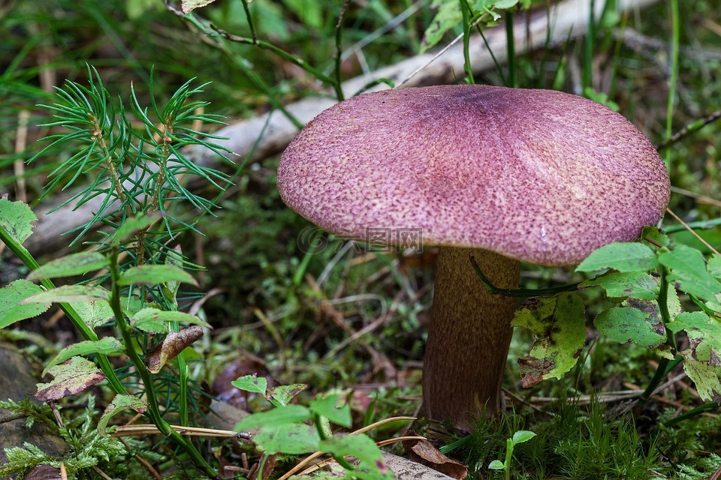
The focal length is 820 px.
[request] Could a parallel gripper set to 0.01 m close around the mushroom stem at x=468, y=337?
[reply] No.
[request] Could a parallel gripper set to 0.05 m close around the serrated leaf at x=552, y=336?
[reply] Yes.
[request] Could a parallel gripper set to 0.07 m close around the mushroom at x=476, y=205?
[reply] No.
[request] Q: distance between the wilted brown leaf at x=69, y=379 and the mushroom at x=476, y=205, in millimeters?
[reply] Approximately 104 mm.
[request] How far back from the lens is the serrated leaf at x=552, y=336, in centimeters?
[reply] Approximately 21.1 cm.
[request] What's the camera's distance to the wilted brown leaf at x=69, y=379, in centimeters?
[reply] Approximately 19.4 cm.
